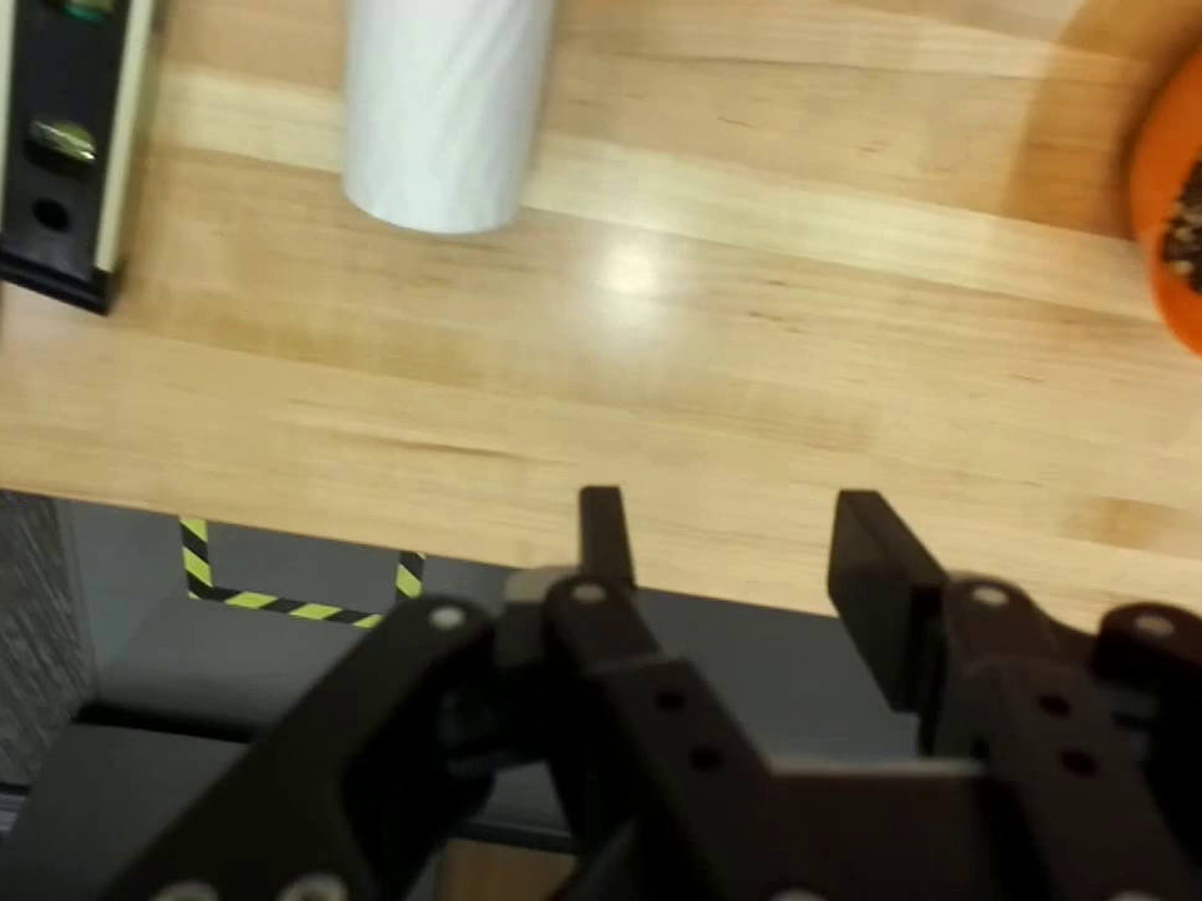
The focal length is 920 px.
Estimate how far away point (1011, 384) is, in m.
0.342
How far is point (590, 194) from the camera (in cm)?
30.2
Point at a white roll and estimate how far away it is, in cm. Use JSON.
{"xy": [443, 54], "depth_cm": 22.1}
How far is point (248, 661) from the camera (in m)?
2.005
